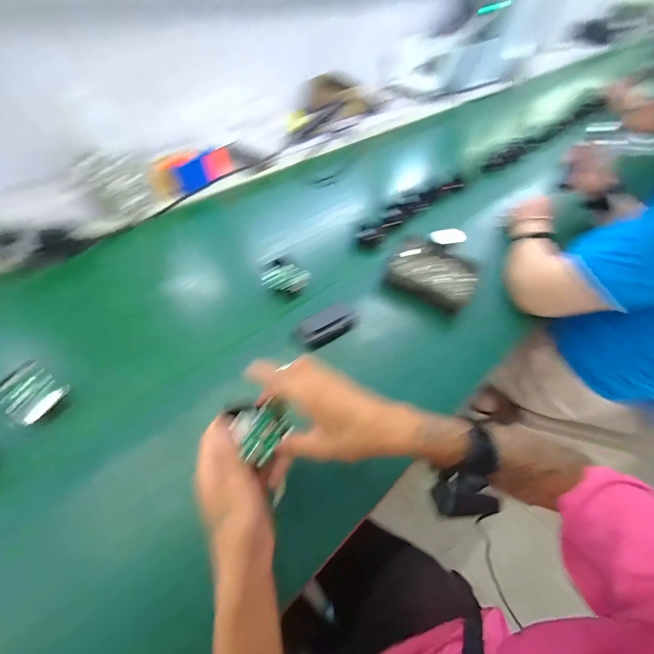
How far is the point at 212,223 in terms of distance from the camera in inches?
40.19

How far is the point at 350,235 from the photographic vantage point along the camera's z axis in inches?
26.00

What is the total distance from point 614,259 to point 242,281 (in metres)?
1.011

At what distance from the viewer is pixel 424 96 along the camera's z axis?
1234mm

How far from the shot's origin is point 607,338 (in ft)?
1.825

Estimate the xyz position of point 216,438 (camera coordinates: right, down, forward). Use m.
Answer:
(-0.108, 0.108, 0.297)

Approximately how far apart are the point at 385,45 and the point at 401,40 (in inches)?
2.62

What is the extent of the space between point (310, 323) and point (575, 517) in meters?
0.369

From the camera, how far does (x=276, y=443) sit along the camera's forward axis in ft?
1.014

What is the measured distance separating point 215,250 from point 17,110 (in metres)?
0.544

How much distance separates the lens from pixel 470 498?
0.931ft

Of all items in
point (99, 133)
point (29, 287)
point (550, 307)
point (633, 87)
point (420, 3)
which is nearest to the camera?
point (550, 307)

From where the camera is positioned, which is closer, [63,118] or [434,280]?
[434,280]

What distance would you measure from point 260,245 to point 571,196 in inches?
35.57

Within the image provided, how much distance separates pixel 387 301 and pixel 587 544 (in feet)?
1.565

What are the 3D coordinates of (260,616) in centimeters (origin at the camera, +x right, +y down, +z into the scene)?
(-5.5, 24.2, 25.5)

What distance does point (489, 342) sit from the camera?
75.3 cm

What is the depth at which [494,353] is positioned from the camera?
2.462 feet

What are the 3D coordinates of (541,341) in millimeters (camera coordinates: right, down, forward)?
(450, 30, 641)

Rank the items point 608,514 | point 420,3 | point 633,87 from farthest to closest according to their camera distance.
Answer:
point 633,87, point 420,3, point 608,514

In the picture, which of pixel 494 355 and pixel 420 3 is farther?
pixel 420 3

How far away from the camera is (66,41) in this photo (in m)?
0.749

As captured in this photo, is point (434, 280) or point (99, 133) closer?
point (434, 280)
